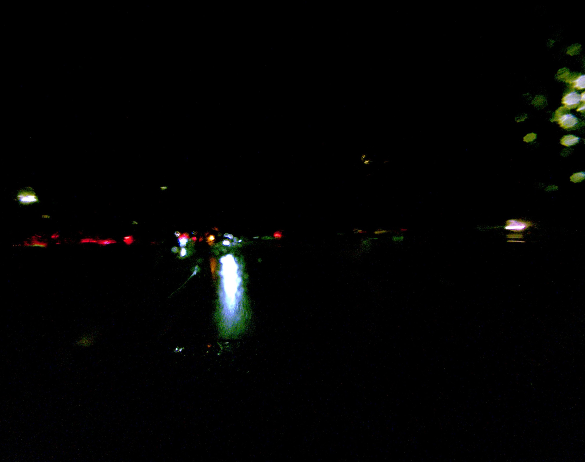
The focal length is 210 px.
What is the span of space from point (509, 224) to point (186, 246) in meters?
43.3

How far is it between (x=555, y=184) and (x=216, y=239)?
180 ft

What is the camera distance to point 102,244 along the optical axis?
29.0 ft

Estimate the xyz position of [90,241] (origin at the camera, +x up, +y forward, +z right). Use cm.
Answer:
(-32, 808, -800)

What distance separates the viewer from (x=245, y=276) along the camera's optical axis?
25.0 ft

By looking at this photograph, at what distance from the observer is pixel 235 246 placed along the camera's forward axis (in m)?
16.1

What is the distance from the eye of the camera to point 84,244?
330 inches

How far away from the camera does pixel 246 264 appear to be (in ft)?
34.8

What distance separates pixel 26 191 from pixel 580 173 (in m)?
60.4

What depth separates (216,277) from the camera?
771 centimetres

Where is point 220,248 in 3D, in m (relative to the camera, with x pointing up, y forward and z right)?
(-1.15, 15.78, -5.63)

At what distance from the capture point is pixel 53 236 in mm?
6651

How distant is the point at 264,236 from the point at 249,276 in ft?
85.0

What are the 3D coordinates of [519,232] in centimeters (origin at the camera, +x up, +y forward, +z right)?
(8, 2456, 2705)

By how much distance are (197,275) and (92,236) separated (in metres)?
4.15

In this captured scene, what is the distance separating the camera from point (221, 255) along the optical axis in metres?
15.2

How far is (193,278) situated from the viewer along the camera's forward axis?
7.56m
